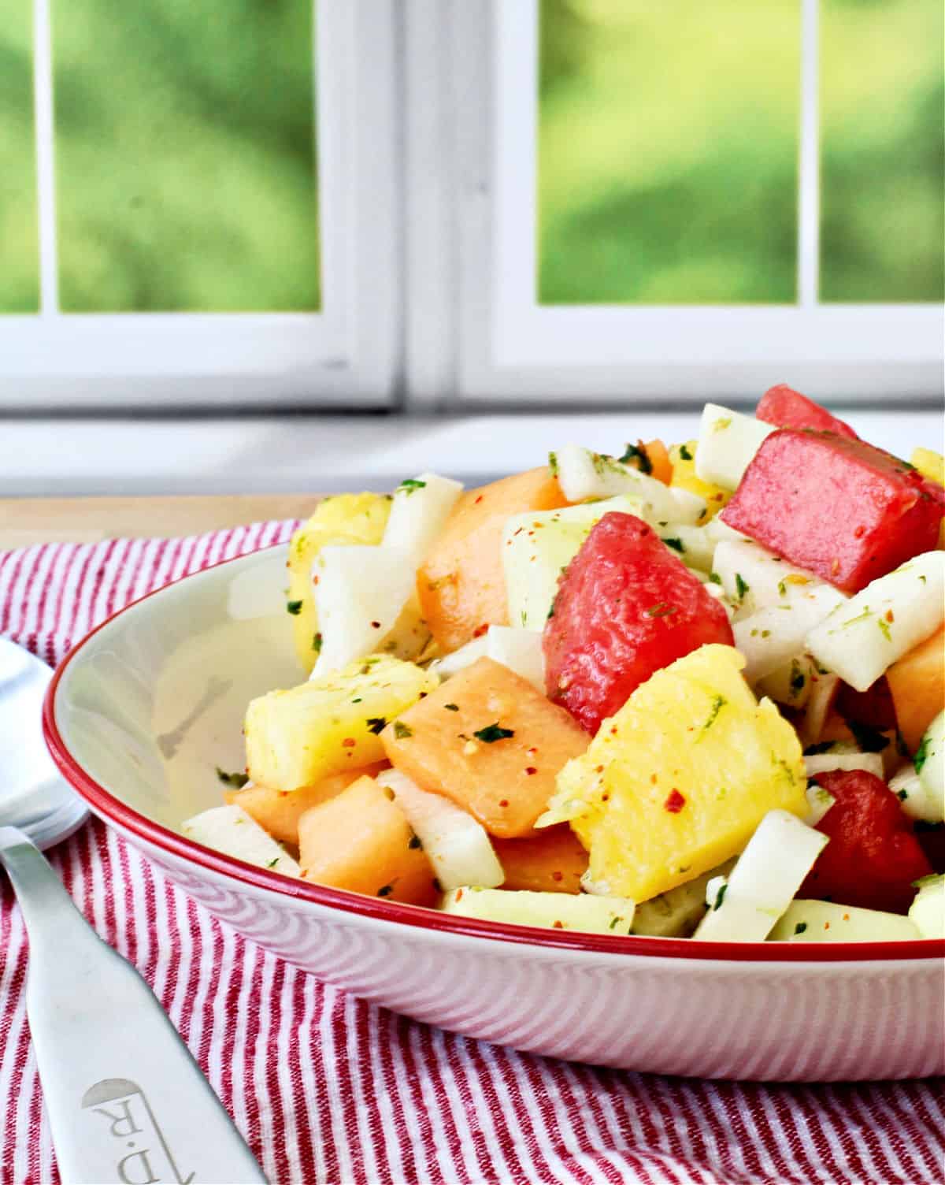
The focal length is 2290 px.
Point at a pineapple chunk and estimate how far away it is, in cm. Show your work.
Pixel: (679, 776)
Opposite edges: (589, 869), (768, 700)
Apparent size = √((768 − 589)² + (869 − 700)²) = 246 px
Real size ≈ 3.3 cm
Distance from the camera = focal length × real size / apparent size = 2290 × 3.3 / 246 = 30.7 cm
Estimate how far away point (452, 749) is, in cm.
32.1
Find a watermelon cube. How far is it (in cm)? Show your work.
Pixel: (623, 618)
Opposite edges: (568, 710), (665, 547)
Apparent size = √((665 − 568)² + (710 − 547)²) = 190 px
Real size ≈ 2.7 cm
Distance from the camera = focal length × real size / apparent size = 2290 × 2.7 / 190 = 32.5 cm
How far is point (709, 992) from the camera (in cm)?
28.1
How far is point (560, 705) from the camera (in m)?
0.333
